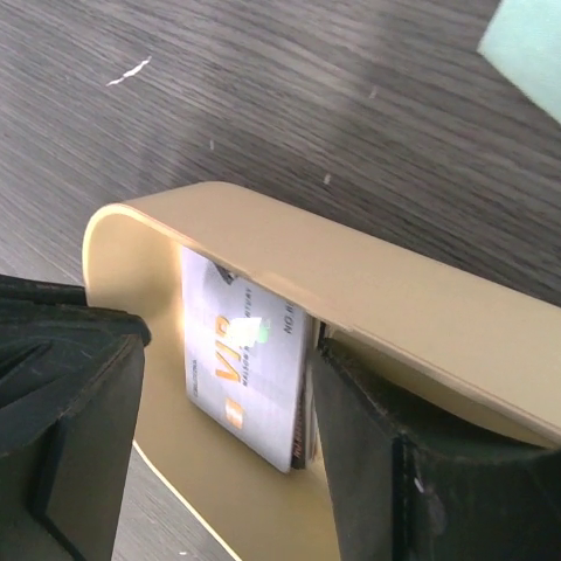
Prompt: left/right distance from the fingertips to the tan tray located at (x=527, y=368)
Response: Right 0.06 m.

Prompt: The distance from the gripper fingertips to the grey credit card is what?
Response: 0.01 m.

